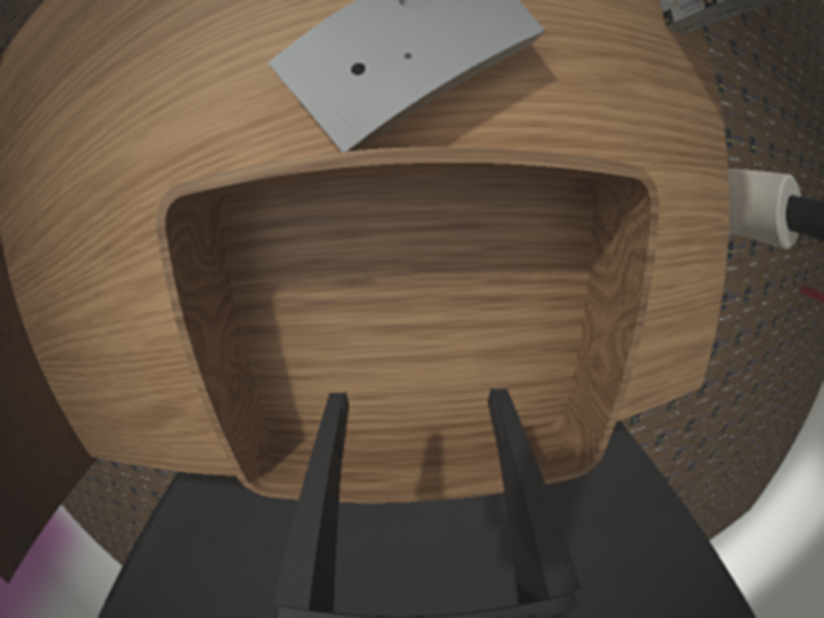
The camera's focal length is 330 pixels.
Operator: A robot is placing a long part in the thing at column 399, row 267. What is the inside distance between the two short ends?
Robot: 10 in
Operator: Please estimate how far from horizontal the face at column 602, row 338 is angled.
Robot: 90°
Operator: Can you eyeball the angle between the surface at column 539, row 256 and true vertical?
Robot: 90°
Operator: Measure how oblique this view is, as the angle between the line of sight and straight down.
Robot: 20°
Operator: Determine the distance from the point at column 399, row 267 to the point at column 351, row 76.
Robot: 5 in
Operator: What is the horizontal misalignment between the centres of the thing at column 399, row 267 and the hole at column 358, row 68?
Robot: 7 in
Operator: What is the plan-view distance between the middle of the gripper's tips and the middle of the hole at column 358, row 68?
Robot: 7 in
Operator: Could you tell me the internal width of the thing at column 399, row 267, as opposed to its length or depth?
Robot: 8 in
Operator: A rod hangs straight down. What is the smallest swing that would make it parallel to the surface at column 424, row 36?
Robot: 90°
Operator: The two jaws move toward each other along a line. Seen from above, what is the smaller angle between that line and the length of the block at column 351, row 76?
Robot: 36°
